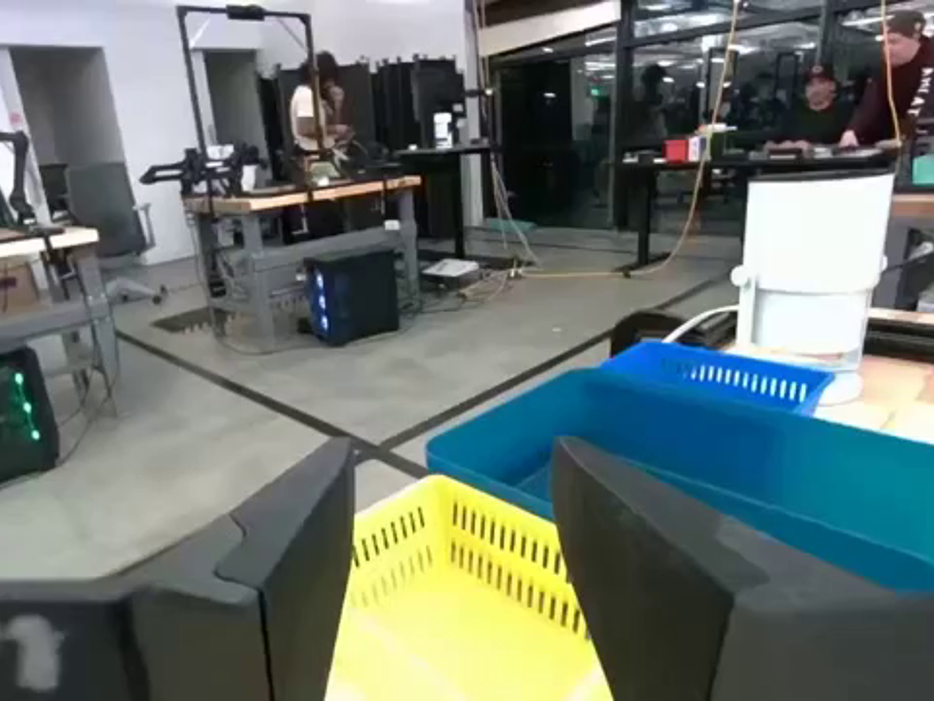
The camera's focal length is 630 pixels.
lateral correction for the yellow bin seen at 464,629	Right 2.1 cm
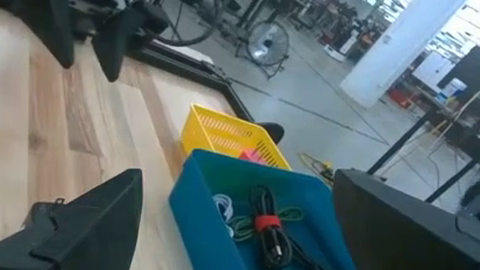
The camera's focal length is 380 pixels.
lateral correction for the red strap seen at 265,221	Right 6.3 cm
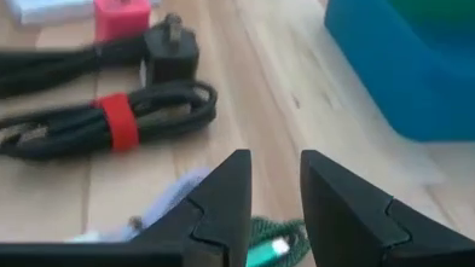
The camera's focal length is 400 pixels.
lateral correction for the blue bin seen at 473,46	Right 24.0 cm
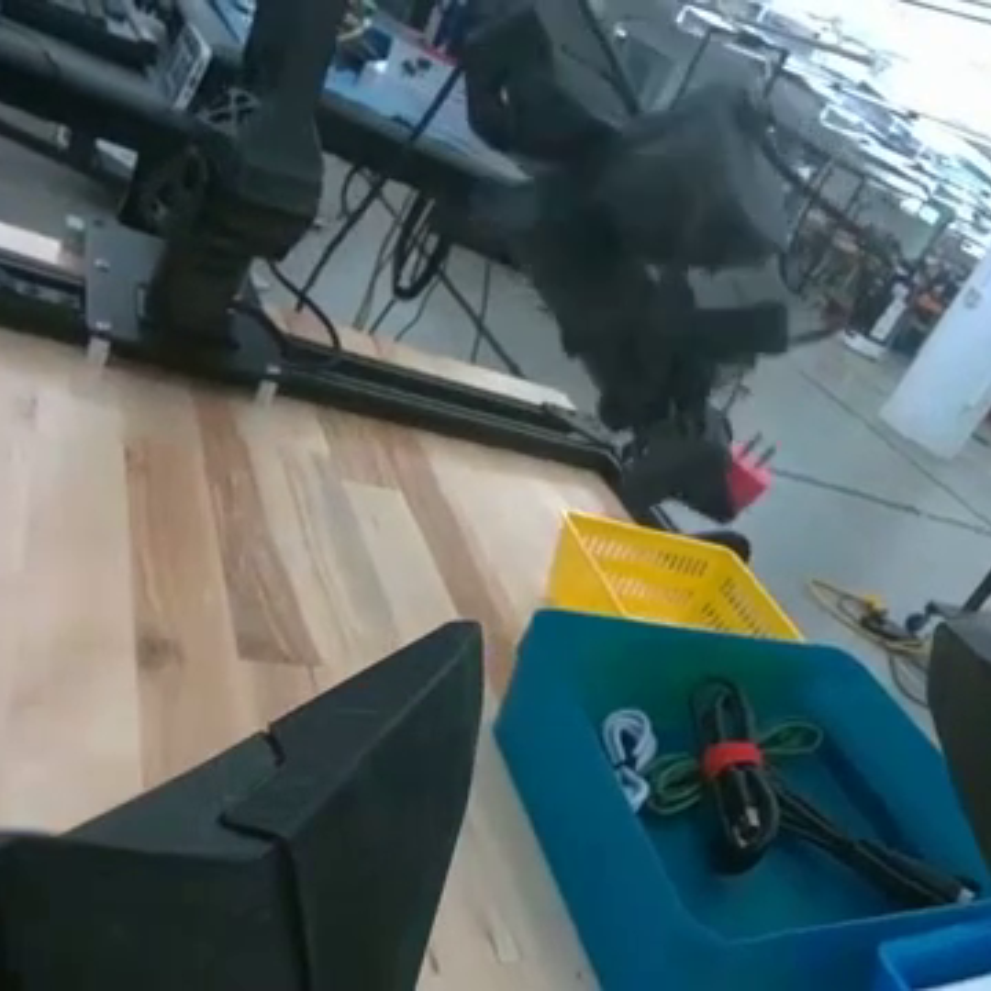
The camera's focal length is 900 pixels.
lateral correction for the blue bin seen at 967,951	Right 14.0 cm
